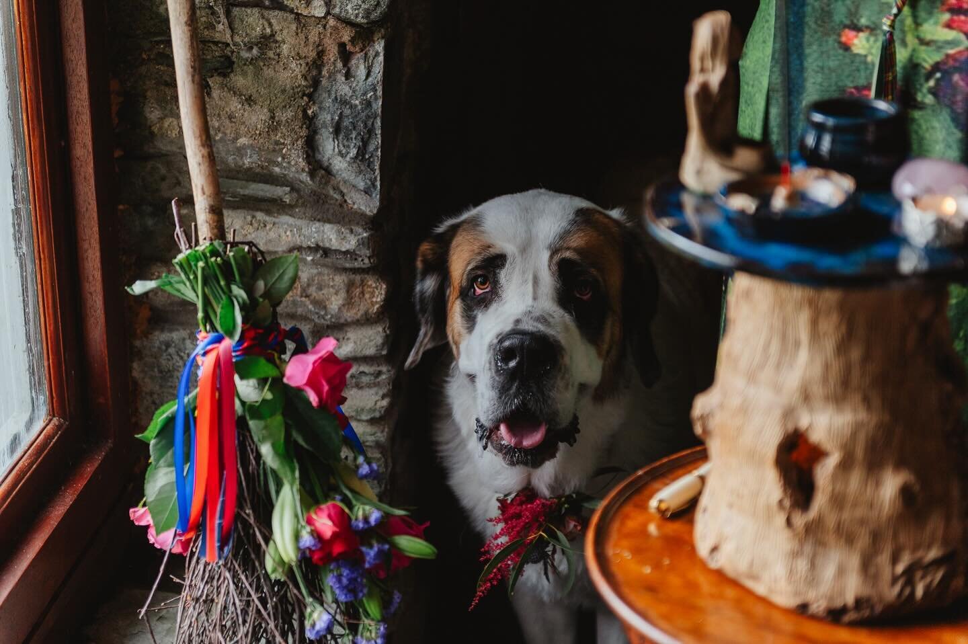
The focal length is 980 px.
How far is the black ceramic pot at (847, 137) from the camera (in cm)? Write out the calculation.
Edge pixels: (799, 143), (909, 143)
Real size ≈ 9.1 cm
Size in pixels = 909 - 799 = 110 px
Distance = focal length × real size / size in pixels = 980 × 9.1 / 110 = 81.1 cm
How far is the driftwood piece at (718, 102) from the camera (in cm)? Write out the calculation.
Edge pixels: (726, 11), (713, 194)
Real size ≈ 16.3 cm
Size in pixels = √((726 - 713)² + (194 - 11)²) = 183 px
Distance = focal length × real size / size in pixels = 980 × 16.3 / 183 = 87.3 cm
